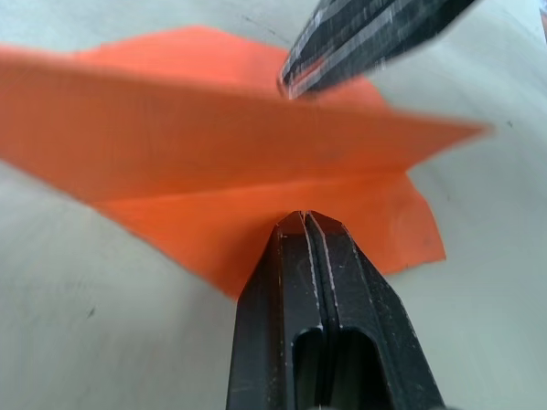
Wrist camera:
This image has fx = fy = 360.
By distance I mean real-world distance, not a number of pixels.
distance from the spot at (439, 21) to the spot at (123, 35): 0.088 m
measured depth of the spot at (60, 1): 0.103 m
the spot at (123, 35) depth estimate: 0.107 m
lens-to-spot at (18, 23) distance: 0.094 m
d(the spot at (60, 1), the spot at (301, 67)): 0.074 m
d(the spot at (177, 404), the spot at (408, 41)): 0.096 m
